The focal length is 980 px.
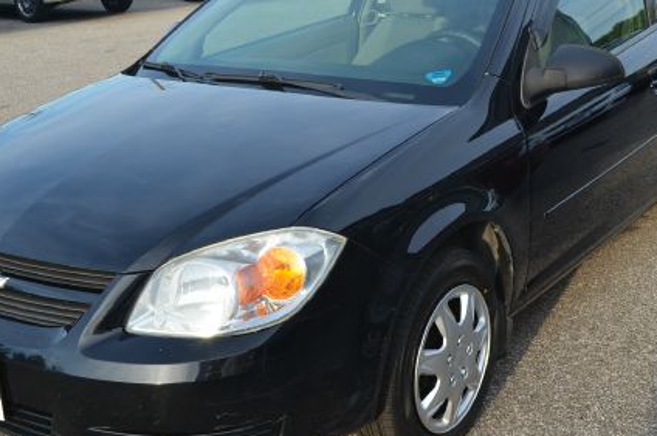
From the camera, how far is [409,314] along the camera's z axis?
2698 millimetres

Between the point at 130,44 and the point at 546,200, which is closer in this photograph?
the point at 546,200

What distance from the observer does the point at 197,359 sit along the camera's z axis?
2.39 metres

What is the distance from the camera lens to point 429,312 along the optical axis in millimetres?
2795

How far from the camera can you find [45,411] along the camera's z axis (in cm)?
251

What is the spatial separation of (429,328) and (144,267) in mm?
877

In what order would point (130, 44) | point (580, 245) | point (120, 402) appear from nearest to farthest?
point (120, 402) < point (580, 245) < point (130, 44)

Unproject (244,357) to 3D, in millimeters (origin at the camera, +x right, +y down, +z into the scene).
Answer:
(-208, 344, 2401)

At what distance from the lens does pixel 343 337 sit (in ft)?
8.31

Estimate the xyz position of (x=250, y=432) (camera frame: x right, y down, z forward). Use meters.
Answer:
(-0.20, 0.54, 2.47)

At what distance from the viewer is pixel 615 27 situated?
4137 mm

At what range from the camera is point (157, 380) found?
2377 mm

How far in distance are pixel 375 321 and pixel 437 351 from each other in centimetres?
38

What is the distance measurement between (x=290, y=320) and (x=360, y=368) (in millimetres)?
267

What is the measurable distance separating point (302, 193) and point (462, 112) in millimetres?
732

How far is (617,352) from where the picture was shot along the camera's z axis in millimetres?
3698

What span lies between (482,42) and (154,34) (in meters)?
9.60

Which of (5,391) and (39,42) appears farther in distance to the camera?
(39,42)

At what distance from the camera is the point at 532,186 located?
328 centimetres

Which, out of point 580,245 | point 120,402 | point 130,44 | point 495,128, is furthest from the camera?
point 130,44

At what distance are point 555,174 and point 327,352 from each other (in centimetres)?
131

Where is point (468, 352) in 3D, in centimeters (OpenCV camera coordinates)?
(44, 42, 304)

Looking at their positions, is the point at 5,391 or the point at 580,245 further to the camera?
the point at 580,245
